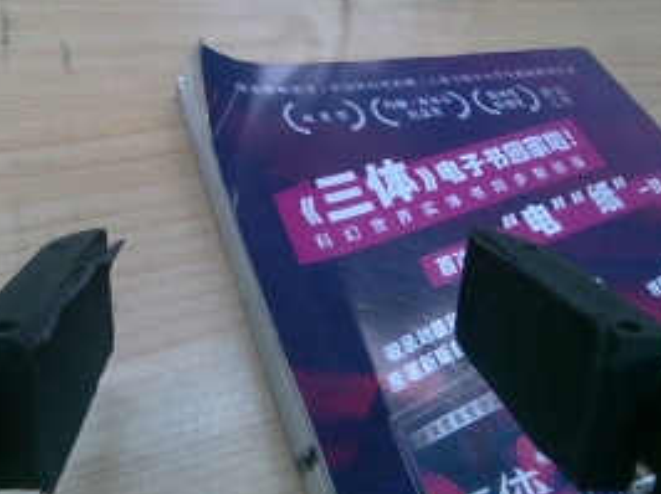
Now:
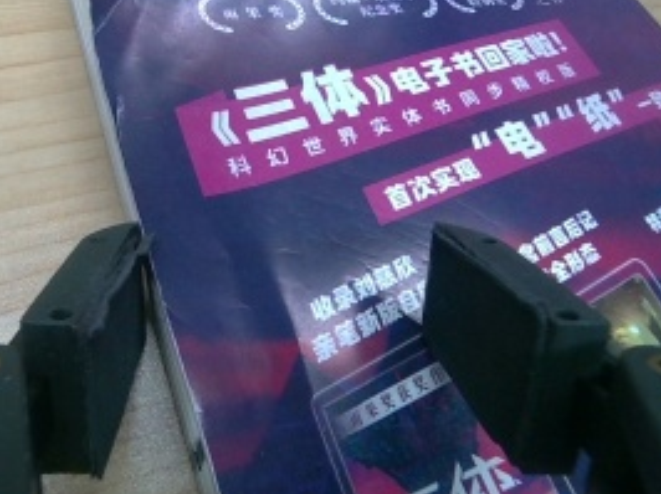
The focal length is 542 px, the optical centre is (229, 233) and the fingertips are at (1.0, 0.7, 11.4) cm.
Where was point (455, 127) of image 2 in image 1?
[489, 210]
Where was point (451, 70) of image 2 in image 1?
[483, 163]
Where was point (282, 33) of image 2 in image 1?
[348, 133]
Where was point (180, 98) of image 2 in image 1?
[276, 187]
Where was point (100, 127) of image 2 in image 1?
[211, 208]
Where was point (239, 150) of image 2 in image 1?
[323, 228]
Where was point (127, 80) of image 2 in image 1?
[238, 174]
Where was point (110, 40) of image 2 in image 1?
[224, 143]
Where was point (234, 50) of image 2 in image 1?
[313, 148]
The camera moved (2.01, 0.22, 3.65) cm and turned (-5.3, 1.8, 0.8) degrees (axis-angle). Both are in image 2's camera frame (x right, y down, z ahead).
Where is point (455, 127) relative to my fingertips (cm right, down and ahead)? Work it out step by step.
Match in image 1: (489, 210)
Lens distortion: small
With the camera's turn undone = (489, 210) rotated by (5.3, -1.8, -0.8) degrees = (470, 157)
Disparity in y = 157 − 127 = 30 px
Pixels from centre = 157 − 233 = -76 px
Depth = (focal length × move down − pixels from centre × move ahead) / disparity = (542 × 0.22 − (-76) × 3.65) / 30 = (119.24 − (-277.4)) / 30 = 396.64 / 30 = 13.2 cm
Right of the camera = (x − centre x) × depth / focal length = (455 − 229) × 13.2 / 542 = 5.5 cm
Down from the camera = (y − centre y) × depth / focal length = (127 − 233) × 13.2 / 542 = -2.6 cm
From the fingertips = (right, down, depth) − fingertips = (5.5, -2.6, 13.2) − (1.0, 0.7, 11.4) = (4.5, -3.3, 1.8) cm
Would the fingertips close on that exact spot? no
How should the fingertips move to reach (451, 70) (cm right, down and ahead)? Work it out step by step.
Match in image 1: (483, 163)
Lens distortion: small
With the camera's turn undone = (483, 163) rotated by (5.3, -1.8, -0.8) degrees = (465, 109)
Disparity in y = 109 − 70 = 39 px
Pixels from centre = 109 − 233 = -124 px
Depth = (focal length × move down − pixels from centre × move ahead) / disparity = (542 × 0.22 − (-124) × 3.65) / 39 = (119.24 − (-452.6)) / 39 = 571.84 / 39 = 14.7 cm
Right of the camera = (x − centre x) × depth / focal length = (451 − 229) × 14.7 / 542 = 6.0 cm
Down from the camera = (y − centre y) × depth / focal length = (70 − 233) × 14.7 / 542 = -4.4 cm
From the fingertips = (right, down, depth) − fingertips = (6.0, -4.4, 14.7) − (1.0, 0.7, 11.4) = (5.0, -5.1, 3.3) cm
Would the fingertips close on that exact spot? no
